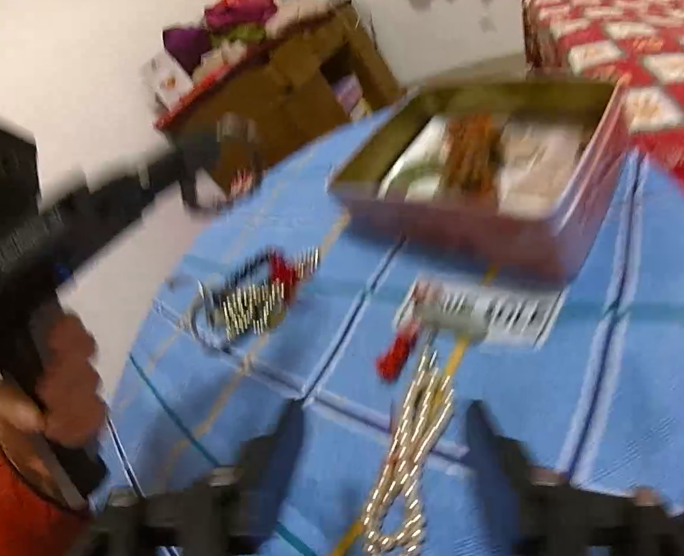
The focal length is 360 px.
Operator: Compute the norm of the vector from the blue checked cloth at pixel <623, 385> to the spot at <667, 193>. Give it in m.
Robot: 0.119 m
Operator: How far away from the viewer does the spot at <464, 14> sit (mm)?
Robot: 1545 mm
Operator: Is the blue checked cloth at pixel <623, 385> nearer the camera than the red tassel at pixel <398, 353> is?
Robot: yes
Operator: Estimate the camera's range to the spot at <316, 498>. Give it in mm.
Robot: 158 mm
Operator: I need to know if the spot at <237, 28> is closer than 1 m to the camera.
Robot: no
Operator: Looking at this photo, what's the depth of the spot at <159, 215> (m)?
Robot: 1.312 m
